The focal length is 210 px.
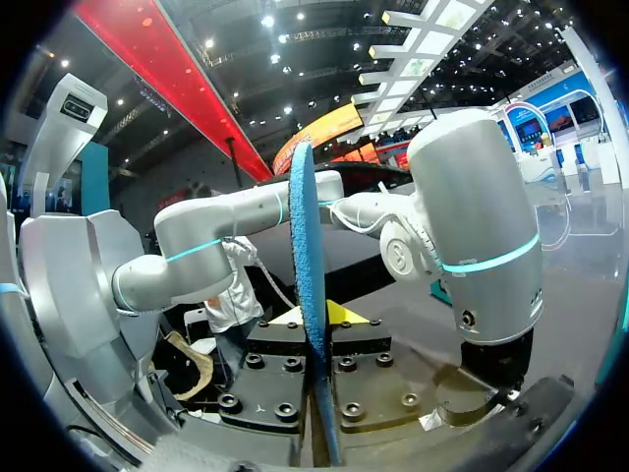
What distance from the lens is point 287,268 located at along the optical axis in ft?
8.736

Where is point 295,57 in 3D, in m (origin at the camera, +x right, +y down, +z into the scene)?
(-0.596, -4.705, 4.355)

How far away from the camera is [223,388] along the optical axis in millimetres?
1268

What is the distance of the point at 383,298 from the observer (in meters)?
0.878

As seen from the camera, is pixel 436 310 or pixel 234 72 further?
pixel 234 72

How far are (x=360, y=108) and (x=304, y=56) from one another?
10.393 ft

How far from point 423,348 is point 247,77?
642.7 cm

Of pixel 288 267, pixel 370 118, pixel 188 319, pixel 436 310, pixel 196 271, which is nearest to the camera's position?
pixel 196 271

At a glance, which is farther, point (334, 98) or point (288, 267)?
point (334, 98)

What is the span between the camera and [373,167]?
2.656 m

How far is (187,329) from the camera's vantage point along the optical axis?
1861mm

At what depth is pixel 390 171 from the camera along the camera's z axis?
2686 millimetres

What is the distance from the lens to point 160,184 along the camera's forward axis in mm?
5515

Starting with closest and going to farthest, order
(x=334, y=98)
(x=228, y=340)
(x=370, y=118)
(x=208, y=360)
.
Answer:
(x=228, y=340), (x=208, y=360), (x=334, y=98), (x=370, y=118)

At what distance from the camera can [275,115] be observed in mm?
6204

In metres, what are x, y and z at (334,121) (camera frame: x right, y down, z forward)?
(0.611, -3.625, 6.493)

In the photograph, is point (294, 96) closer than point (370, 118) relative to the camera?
Yes

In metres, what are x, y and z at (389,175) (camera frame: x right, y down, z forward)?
(1.006, -0.713, 2.697)

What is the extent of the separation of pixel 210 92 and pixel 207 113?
2.138 feet

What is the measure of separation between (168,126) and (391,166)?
606.7 centimetres

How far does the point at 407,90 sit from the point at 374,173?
6.431 metres

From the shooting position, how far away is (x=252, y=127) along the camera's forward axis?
20.430 feet

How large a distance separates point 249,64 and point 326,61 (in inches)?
89.27
